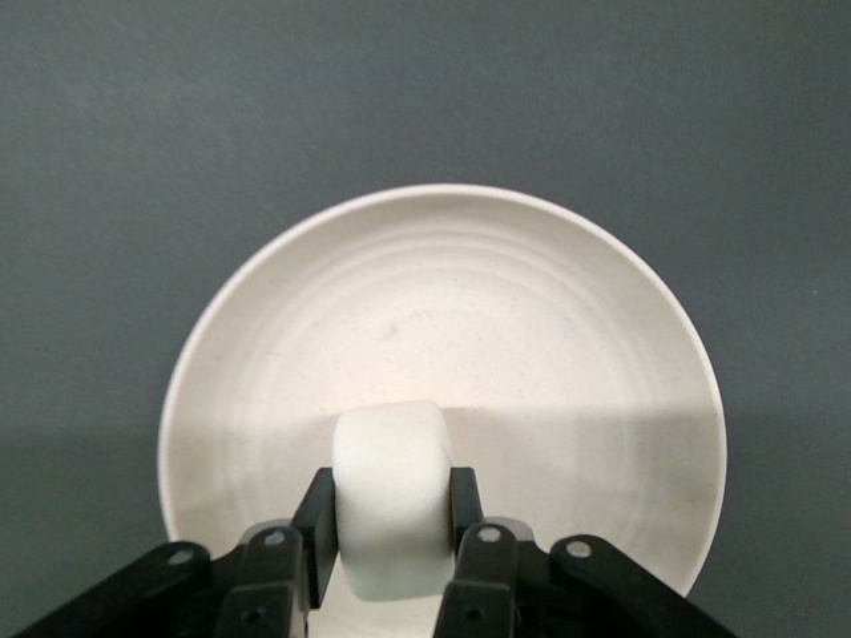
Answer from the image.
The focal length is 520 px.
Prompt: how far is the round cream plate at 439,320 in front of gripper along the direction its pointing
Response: Around 1.5 in

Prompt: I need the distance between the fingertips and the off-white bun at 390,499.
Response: Around 1.1 in

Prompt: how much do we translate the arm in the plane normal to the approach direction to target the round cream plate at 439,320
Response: Right: 0.6 in; up: 2.4 in

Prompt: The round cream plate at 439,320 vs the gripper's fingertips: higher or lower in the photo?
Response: Higher

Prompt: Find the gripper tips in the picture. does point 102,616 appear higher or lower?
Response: Lower

